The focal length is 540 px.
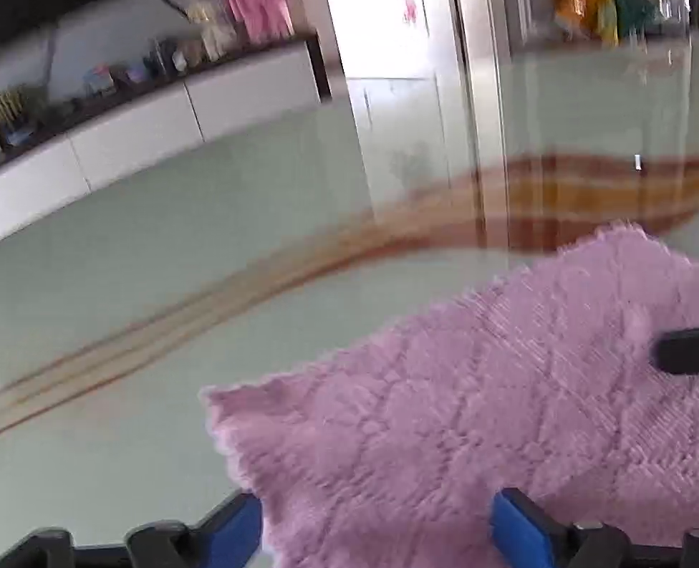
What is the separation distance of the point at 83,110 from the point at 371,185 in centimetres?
149.9

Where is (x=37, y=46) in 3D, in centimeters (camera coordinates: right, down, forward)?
(-105.0, -85.0, 147.5)

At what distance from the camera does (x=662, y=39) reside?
2002mm

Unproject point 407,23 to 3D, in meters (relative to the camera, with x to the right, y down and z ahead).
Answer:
(0.258, -1.258, 2.353)

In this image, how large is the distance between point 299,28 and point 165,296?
1612 mm

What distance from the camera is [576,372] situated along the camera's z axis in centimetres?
18.2

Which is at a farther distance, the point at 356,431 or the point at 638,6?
the point at 638,6

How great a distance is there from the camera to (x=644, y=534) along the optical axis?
0.126m

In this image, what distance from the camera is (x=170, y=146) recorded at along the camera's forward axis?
1525 mm

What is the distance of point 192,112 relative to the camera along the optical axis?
1.499 m

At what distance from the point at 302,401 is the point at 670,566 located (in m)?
0.156

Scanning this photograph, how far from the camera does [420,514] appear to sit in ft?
0.502

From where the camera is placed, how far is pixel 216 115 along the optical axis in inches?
60.22

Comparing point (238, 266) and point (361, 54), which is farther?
point (361, 54)

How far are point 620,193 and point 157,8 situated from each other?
175.7cm

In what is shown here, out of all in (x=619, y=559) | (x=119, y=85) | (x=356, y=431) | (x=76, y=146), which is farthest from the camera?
(x=119, y=85)

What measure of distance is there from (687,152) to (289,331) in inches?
12.54

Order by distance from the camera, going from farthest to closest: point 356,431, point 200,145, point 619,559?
point 200,145 > point 356,431 > point 619,559

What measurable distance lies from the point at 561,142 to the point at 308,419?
29.6 cm

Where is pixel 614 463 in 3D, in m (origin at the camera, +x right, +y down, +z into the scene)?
(0.084, 0.054, 0.147)

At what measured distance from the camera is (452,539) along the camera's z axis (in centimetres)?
14.4

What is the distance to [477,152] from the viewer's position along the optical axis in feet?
1.250

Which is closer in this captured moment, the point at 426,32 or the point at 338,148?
the point at 338,148
